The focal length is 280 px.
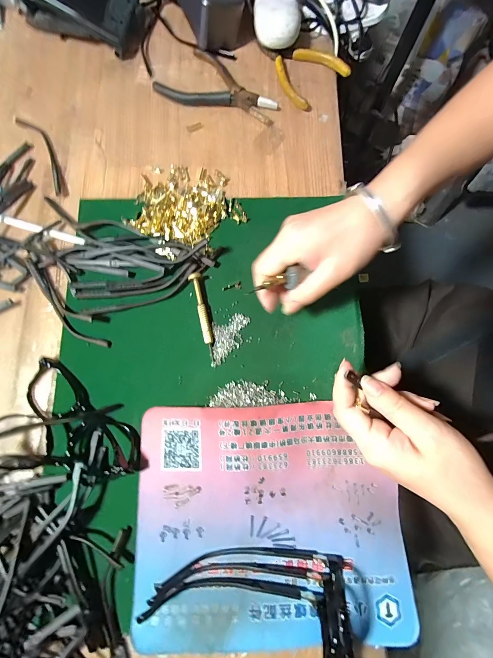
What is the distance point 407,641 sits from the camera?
0.23 m

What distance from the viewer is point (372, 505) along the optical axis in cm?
25.9

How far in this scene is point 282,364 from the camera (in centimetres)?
29.1

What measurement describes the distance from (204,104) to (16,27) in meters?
0.30

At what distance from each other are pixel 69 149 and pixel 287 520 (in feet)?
1.58

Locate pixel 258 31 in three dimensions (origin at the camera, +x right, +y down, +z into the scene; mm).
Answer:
(14, -366, 349)

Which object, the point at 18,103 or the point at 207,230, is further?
the point at 18,103

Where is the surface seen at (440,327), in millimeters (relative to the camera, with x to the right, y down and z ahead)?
(242, -1, 354)

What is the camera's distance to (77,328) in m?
0.30

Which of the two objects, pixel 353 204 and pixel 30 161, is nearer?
pixel 353 204

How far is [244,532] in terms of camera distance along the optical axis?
0.26 m

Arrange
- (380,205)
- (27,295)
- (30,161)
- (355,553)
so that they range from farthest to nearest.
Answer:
(30,161) > (27,295) > (355,553) > (380,205)

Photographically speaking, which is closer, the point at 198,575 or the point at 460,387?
the point at 198,575

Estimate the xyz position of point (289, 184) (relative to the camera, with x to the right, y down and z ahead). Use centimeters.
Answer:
(5.1, -16.9, 33.2)

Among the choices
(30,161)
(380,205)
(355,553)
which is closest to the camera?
(380,205)

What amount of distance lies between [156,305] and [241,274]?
9.8 centimetres

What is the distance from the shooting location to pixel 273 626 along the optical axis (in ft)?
0.79

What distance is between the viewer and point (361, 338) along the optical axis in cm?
29.0

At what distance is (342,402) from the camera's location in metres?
0.21

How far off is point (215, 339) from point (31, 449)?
210mm

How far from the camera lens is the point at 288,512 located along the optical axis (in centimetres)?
26.0

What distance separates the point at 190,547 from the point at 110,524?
9.1 centimetres

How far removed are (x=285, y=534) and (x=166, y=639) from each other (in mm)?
127
